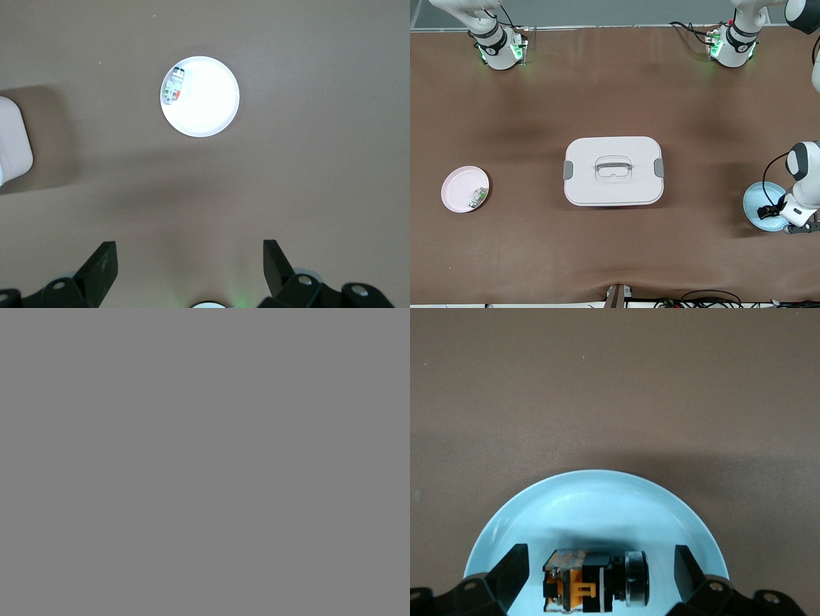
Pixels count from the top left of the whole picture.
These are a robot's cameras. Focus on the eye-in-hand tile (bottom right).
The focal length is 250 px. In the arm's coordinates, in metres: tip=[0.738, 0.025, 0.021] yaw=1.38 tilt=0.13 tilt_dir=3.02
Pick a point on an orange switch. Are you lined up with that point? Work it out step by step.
Orange switch: at (596, 580)
Spot straight below the gripper: (601, 558)
Gap right in the picture: about -0.002 m
Gap up in the picture: about -0.010 m
Picture right, in the arm's axes = (cos(yaw), sin(yaw)) = (cos(1.38), sin(1.38)) = (0.190, 0.982)
Picture up, in the arm's axes = (-sin(yaw), cos(yaw)) = (-0.982, 0.190)
Move = gap right * picture right + gap up * picture up = -0.002 * (0.190, 0.982) + (-0.010) * (-0.982, 0.190) = (0.009, -0.004) m
Target = tip + move = (0.738, 0.025) + (0.009, -0.004) = (0.747, 0.021) m
Distance to move = sqrt(0.009^2 + (-0.004)^2) = 0.010 m
Lined up (within 0.02 m)? 0.010 < 0.02, so yes
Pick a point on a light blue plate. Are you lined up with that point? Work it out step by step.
Light blue plate: at (596, 500)
Spot straight below the gripper: (601, 558)
Gap right in the picture: about -0.004 m
Gap up in the picture: about 0.037 m
Picture right, in the arm's axes = (cos(yaw), sin(yaw)) = (cos(1.38), sin(1.38)) = (0.190, 0.982)
Picture up, in the arm's axes = (-sin(yaw), cos(yaw)) = (-0.982, 0.190)
Move = gap right * picture right + gap up * picture up = -0.004 * (0.190, 0.982) + 0.037 * (-0.982, 0.190) = (-0.037, 0.003) m
Target = tip + move = (0.738, 0.025) + (-0.037, 0.003) = (0.701, 0.028) m
Distance to move = sqrt((-0.037)^2 + 0.003^2) = 0.037 m
Lined up (within 0.02 m)? 0.037 >= 0.02, so no
